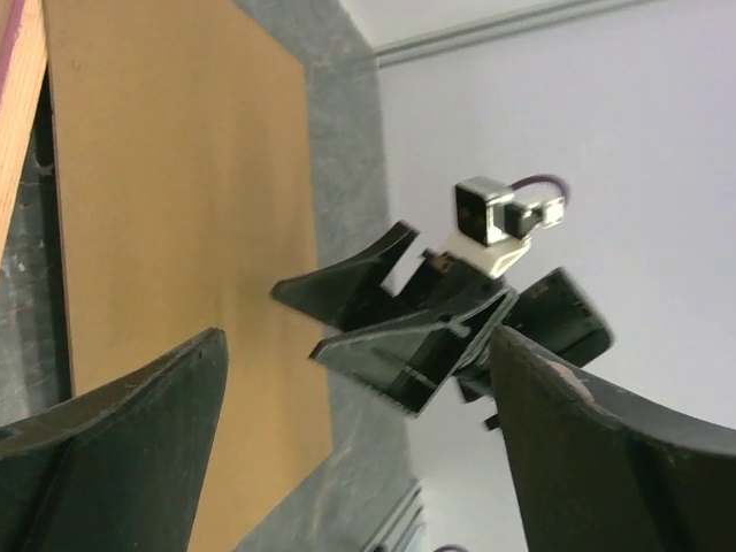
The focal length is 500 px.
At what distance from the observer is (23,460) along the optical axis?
6.0 centimetres

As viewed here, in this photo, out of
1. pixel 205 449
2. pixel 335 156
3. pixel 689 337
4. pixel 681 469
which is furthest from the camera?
pixel 689 337

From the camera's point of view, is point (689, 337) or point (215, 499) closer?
point (215, 499)

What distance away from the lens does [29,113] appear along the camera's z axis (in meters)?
0.216

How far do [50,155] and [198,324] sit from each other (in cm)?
13.8

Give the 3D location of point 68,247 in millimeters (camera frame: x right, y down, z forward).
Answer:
(-143, -13, 235)

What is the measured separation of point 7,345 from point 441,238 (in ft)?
2.206

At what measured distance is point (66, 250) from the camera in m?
0.233

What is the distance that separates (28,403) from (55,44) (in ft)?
0.579

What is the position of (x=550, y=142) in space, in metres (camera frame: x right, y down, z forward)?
(0.284, -0.209, 0.777)

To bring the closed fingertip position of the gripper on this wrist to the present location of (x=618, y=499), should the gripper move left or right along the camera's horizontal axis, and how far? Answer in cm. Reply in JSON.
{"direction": "right", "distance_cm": 4.2}

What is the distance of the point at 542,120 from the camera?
783 mm

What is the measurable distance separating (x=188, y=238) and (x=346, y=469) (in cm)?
33.9

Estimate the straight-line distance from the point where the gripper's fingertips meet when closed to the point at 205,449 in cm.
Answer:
5.1

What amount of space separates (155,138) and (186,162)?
29mm

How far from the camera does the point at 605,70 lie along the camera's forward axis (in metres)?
0.756

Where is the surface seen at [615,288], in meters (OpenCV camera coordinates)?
(0.366, 0.018, 0.735)

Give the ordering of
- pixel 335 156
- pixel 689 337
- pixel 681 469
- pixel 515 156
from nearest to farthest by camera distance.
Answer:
pixel 681 469 → pixel 335 156 → pixel 689 337 → pixel 515 156

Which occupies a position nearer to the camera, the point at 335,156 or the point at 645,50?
the point at 335,156

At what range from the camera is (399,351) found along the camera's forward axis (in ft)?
0.984

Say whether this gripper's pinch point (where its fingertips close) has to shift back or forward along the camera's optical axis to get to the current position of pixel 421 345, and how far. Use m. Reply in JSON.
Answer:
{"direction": "forward", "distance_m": 0.157}

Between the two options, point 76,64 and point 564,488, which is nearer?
point 564,488

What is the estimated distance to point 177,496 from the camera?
0.357 ft

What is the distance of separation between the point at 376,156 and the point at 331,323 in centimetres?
45.7

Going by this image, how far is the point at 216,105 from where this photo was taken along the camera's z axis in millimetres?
378

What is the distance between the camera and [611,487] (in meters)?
0.078

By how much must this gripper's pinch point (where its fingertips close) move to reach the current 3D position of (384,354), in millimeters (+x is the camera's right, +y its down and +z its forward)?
(13, 28, 146)
